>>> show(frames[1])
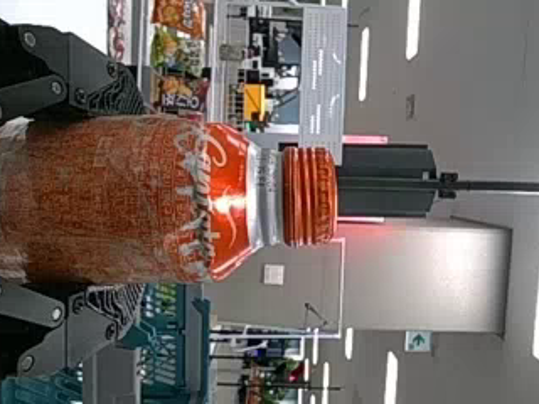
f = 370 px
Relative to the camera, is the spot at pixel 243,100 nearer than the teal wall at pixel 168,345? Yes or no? no
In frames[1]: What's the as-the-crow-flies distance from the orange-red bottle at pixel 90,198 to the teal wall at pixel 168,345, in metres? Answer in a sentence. Measured in 3D, the distance from the orange-red bottle at pixel 90,198 to the teal wall at pixel 168,345 is 0.57 m.
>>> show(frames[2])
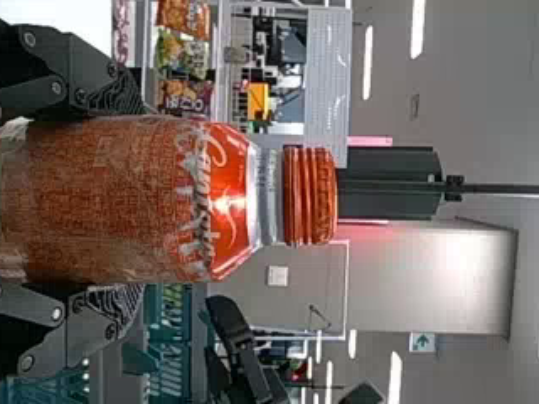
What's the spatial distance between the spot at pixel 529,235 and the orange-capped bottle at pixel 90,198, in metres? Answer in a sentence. The real-world distance between the spot at pixel 529,235 and the orange-capped bottle at pixel 90,198 is approximately 2.68 m.
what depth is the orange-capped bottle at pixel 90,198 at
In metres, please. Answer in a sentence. From the lens, the orange-capped bottle at pixel 90,198 is about 0.13 m away.
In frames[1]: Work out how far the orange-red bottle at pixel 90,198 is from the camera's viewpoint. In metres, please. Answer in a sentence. The orange-red bottle at pixel 90,198 appears at a camera distance of 0.13 m.
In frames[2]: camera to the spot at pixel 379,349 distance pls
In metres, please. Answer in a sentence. Relative to the camera, the spot at pixel 379,349 sits at a depth of 4.82 m.
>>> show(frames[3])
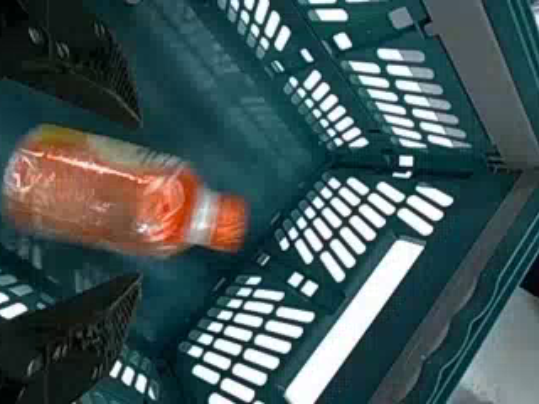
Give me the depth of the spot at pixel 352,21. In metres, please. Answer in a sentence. Along the camera's viewing axis, the spot at pixel 352,21 is 0.24 m out.
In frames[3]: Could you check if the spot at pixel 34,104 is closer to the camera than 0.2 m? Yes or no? no
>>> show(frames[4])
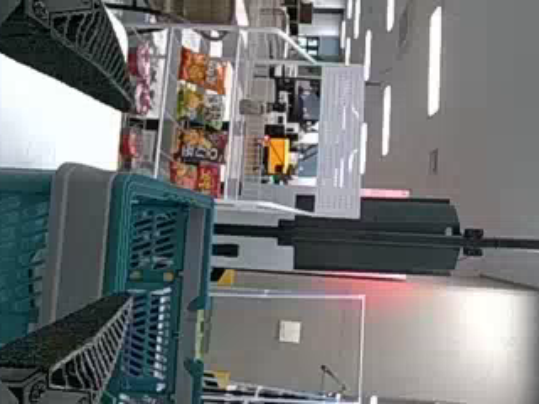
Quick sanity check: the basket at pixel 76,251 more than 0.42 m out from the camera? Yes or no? no
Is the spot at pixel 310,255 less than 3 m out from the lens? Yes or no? yes
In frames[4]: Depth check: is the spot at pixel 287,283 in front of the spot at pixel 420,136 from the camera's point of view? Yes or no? yes
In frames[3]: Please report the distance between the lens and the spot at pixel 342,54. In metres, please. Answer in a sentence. In camera coordinates, the spot at pixel 342,54 has a depth of 0.27 m.
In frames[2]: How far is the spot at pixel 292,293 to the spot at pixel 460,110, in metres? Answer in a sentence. The distance from the spot at pixel 292,293 to the spot at pixel 460,110 is 2.23 m.
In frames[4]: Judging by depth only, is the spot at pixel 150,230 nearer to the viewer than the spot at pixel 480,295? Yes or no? yes
